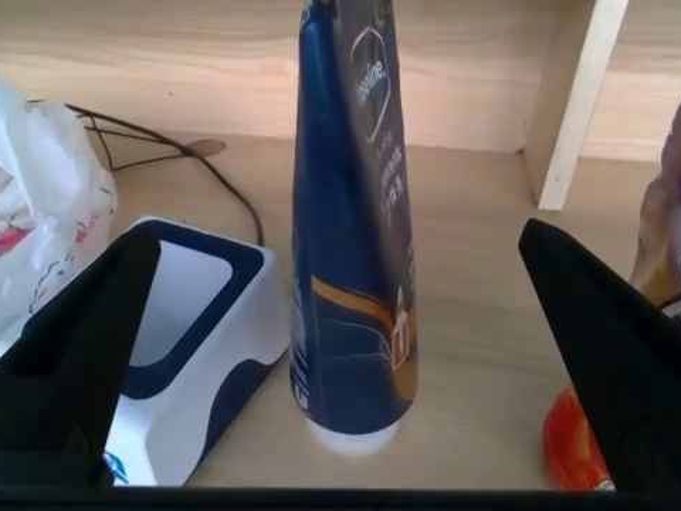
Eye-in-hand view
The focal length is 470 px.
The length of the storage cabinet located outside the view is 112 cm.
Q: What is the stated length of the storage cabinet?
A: 112 cm.
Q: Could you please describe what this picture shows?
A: The picture shows a dark blue tube standing on its cap between two black gripper fingers on a wooden surface, with a white and navy device, a white plastic bag and a partly visible shiny red object nearby.
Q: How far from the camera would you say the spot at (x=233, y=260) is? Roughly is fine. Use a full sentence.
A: In camera coordinates, the spot at (x=233, y=260) has a depth of 224 mm.
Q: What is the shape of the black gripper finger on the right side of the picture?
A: Elongated, with an angled tip.
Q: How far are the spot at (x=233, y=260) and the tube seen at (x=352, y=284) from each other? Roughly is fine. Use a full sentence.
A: Between the spot at (x=233, y=260) and the tube seen at (x=352, y=284), the distance is 106 mm.
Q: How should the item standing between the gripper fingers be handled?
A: Grip it gently, without squeezing hard.
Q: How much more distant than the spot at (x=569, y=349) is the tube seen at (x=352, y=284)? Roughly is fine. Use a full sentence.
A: The extra depth of the tube seen at (x=352, y=284) over the spot at (x=569, y=349) is 32 mm.
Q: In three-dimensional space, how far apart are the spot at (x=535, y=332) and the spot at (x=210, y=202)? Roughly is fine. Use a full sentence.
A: Measured in 3D, the distance from the spot at (x=535, y=332) to the spot at (x=210, y=202) is 284 mm.
